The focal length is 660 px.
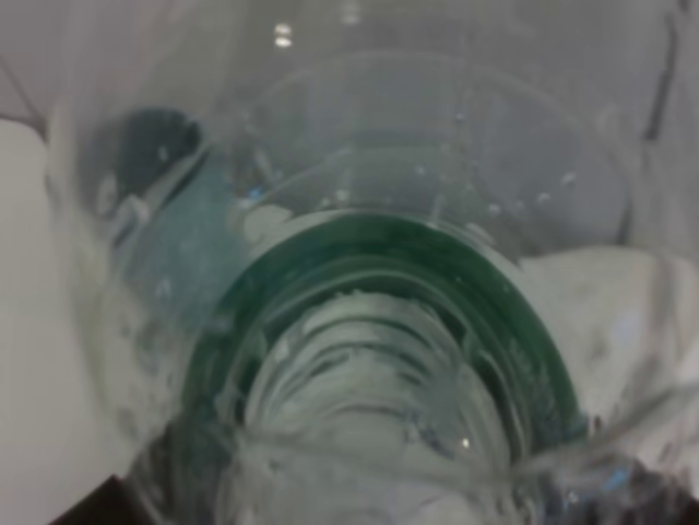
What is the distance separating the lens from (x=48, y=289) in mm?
389

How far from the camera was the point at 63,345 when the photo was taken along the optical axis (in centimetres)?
36.3

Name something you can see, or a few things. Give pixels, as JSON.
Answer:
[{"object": "bottle", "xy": [371, 272]}]

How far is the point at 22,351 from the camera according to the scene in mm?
363

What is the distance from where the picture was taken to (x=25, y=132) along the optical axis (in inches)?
18.96

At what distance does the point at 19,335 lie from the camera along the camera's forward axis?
1.215 feet

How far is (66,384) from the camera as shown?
348mm

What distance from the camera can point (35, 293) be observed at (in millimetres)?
388

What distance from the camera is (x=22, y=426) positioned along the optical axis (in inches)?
13.19
